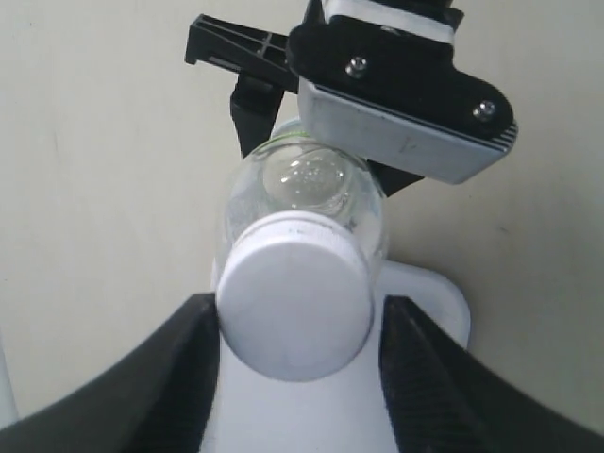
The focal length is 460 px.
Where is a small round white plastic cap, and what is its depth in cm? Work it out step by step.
Position in the image: (294, 299)
Edges: (295, 211), (295, 380)
Span in the image = 380 - 211 = 169 px
Physical span ≈ 4.1 cm
Depth = focal length · physical span / span in the image = 460 · 4.1 / 169 = 11.2 cm
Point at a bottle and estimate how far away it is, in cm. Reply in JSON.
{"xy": [303, 249], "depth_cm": 10.7}
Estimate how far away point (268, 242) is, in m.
0.108
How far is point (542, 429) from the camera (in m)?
0.065
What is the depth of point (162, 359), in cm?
8.4
